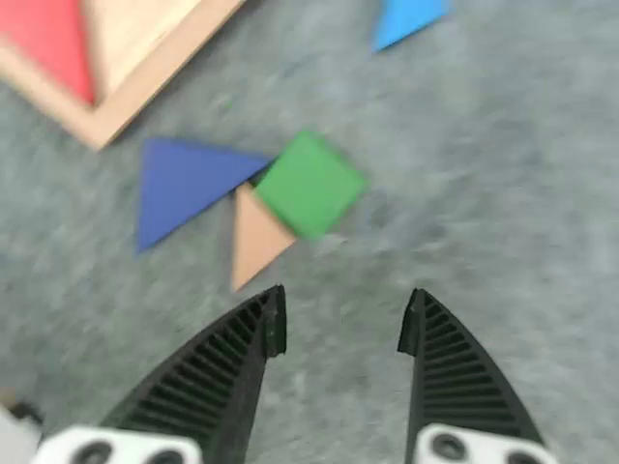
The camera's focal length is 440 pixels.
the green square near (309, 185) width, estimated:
0.039 meters
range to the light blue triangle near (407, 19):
0.181 meters
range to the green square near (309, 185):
0.189 meters
